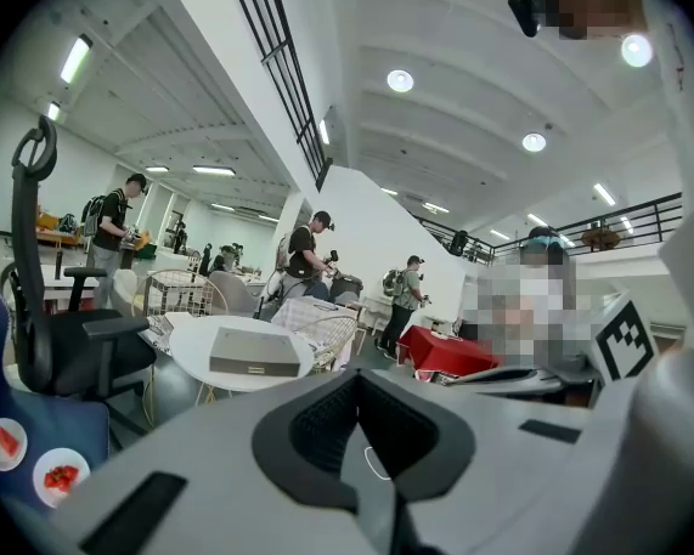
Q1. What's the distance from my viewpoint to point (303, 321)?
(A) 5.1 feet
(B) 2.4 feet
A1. A

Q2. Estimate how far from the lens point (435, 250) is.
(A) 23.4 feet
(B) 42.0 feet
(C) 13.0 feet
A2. C

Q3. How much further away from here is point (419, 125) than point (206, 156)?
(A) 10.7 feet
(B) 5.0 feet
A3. B

